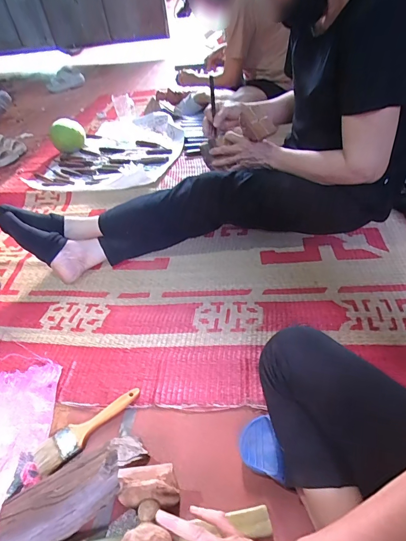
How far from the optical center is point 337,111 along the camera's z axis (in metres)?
0.792

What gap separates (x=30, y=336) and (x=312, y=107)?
806 millimetres

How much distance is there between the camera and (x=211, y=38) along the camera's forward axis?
2299mm

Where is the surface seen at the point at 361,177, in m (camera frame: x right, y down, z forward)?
(0.333, -0.197, 0.721)

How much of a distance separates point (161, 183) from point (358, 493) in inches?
39.04

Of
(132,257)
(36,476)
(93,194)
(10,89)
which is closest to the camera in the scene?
(36,476)

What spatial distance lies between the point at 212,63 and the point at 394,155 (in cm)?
134.9

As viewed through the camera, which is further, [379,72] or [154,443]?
[379,72]

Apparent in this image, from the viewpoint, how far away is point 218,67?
1687 millimetres

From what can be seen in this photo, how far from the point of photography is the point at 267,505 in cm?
46.5

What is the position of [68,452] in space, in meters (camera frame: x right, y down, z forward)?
(-0.210, 0.284, 0.533)

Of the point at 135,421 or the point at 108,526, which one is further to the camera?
the point at 135,421

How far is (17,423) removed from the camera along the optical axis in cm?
57.3

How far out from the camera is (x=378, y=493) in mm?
351

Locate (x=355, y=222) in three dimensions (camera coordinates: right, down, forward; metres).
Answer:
(0.380, -0.120, 0.853)

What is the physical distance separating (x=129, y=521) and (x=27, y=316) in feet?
1.545

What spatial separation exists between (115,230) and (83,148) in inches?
28.69

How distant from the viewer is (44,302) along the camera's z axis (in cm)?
78.9

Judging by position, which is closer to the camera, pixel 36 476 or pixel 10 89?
pixel 36 476

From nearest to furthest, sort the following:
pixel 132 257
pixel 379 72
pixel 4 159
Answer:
pixel 379 72 < pixel 132 257 < pixel 4 159

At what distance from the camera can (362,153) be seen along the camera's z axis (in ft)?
2.236

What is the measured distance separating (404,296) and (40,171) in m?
1.271

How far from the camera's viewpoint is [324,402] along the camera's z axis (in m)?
0.433
